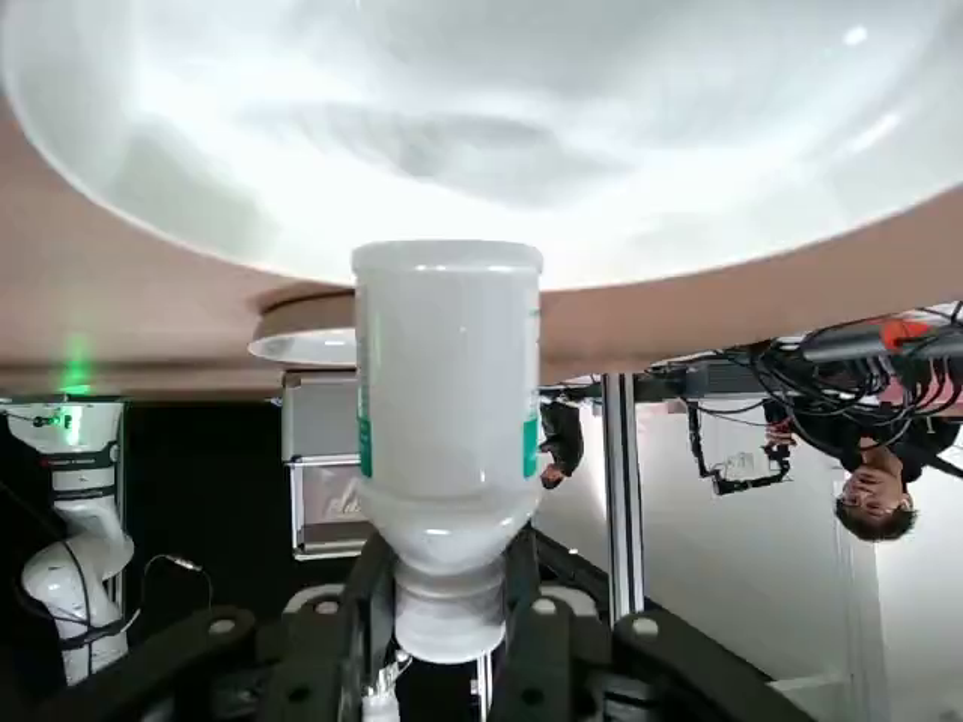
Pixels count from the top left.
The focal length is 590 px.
grip width for the hydrogen peroxide ... 40 mm
the hydrogen peroxide z-depth ... 124 mm
the hydrogen peroxide estimated length ... 98 mm
